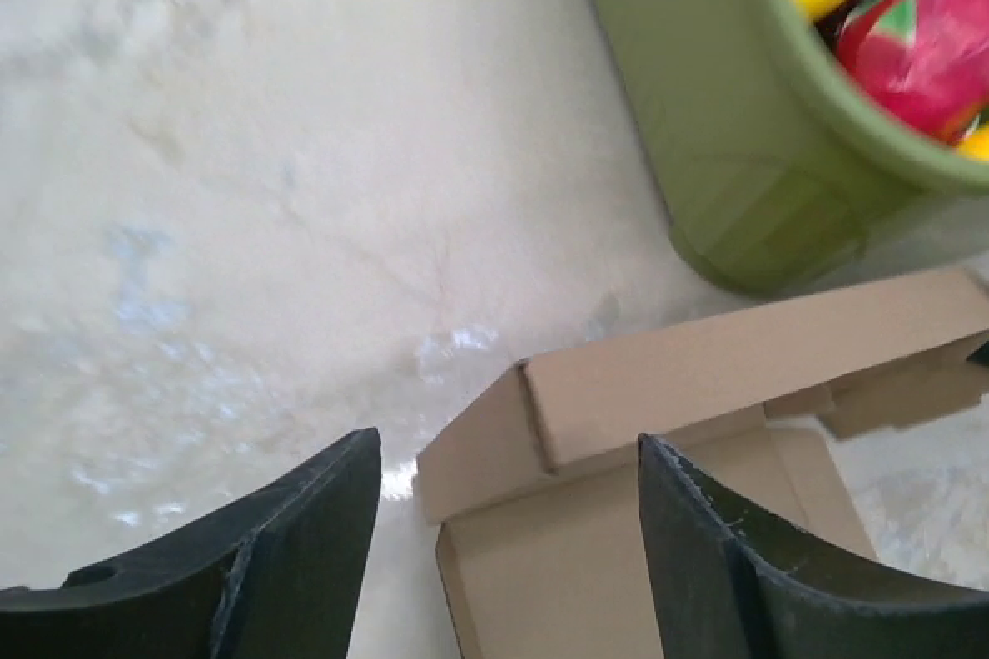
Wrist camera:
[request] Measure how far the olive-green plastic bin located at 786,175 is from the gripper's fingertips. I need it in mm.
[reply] 196
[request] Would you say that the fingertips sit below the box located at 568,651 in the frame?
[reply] no
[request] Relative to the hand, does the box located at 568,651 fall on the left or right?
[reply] right
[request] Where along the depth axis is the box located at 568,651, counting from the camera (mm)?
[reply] 299
